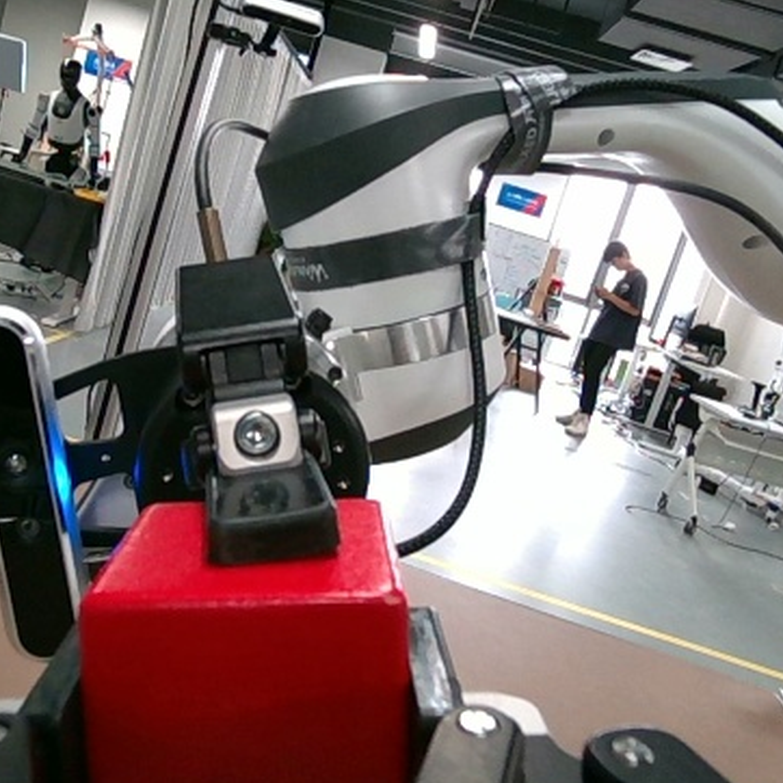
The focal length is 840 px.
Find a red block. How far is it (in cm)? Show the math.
Pixel: (245, 688)
Endpoints: (84, 678), (408, 671)
Size in pixels = √((408 - 84)² + (678 - 671)²) = 324 px
Real size ≈ 4.9 cm
Distance from the camera = focal length × real size / size in pixels = 840 × 4.9 / 324 = 12.7 cm
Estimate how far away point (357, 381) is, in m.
0.388
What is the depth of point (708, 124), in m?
0.406
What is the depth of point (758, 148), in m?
0.409
